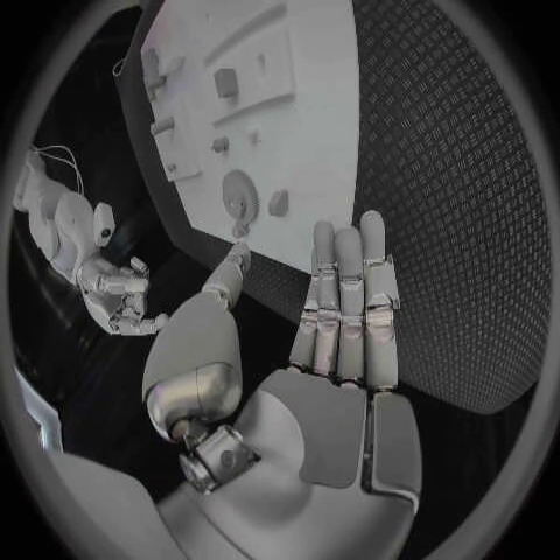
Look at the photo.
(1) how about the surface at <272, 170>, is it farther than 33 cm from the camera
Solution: no
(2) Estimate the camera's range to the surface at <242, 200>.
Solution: ~18.2 cm
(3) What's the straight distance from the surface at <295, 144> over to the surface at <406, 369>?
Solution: ~28.6 cm
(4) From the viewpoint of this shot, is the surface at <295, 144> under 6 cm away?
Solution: no
